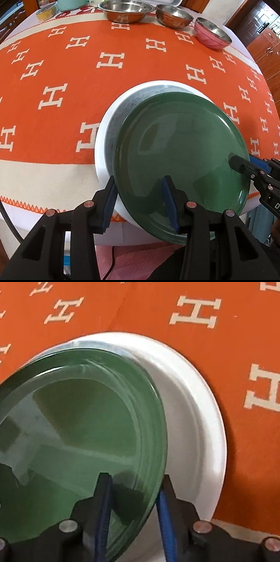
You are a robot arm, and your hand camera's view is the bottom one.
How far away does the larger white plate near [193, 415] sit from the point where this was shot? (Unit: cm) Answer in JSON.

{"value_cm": 16.7}

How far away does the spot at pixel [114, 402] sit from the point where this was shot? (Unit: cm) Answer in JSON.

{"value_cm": 15.7}

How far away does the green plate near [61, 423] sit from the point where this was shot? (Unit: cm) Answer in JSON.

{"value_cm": 16.8}

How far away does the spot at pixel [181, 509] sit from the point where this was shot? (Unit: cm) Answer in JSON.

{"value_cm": 9.2}

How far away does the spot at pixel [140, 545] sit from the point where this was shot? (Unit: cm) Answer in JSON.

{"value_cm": 14.9}

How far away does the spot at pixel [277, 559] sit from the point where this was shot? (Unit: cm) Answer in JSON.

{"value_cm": 5.8}

